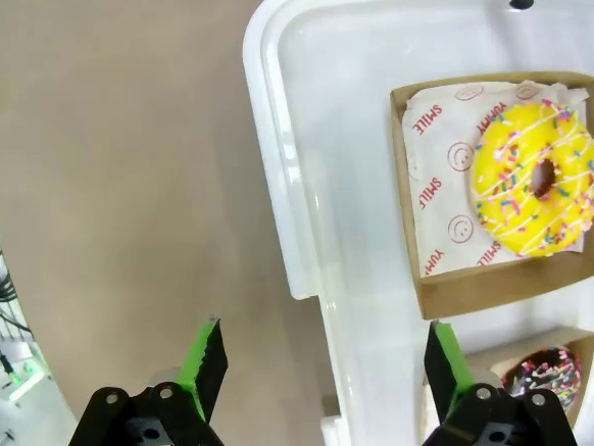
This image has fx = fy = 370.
Q: Give me the range from the camera to the surface at (188,71). I need it in centimetres. Just the number.
A: 21.3
Q: Distance between the surface at (498,152) and the surface at (124,251) please
I need it in centimetres. Just the number.
A: 24.9
Q: Depth reading at the surface at (457,138)? I need it in centimetres. Just the number.
A: 20.8
Q: the depth at the surface at (498,152)? I need it in centimetres. Just the number.
A: 18.0
